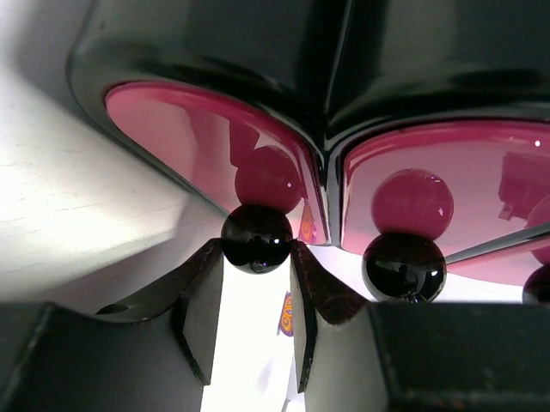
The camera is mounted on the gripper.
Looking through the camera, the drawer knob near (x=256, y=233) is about 13.2cm away.
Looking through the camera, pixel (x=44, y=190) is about 8.0cm away.
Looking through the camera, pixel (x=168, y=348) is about 7.1cm away.
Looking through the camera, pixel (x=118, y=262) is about 11.2cm away.
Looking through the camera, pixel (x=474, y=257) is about 13.9cm away.
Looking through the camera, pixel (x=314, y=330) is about 7.4cm away.
